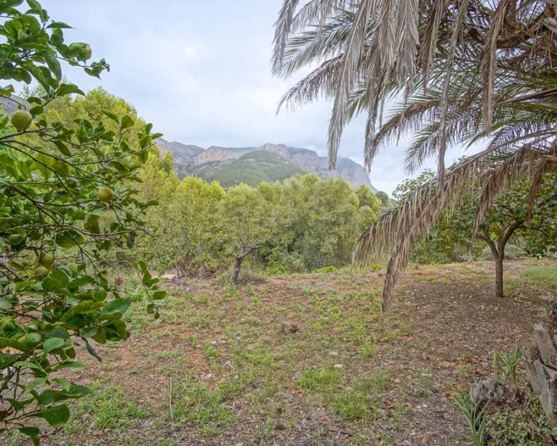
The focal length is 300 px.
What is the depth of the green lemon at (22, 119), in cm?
73.1
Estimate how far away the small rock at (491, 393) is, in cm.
212.7
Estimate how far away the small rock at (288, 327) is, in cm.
402.0
